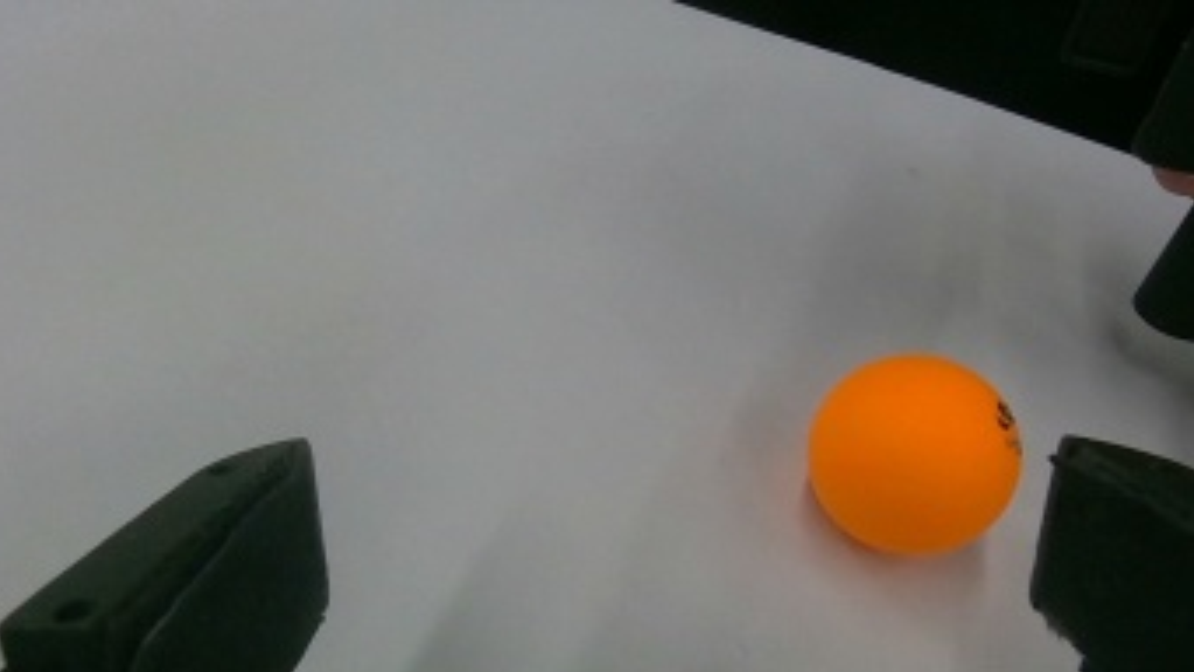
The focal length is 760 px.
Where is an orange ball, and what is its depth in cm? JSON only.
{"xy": [915, 442], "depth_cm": 13.9}
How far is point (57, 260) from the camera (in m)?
0.18
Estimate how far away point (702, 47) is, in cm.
33.2
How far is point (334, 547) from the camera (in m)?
0.14
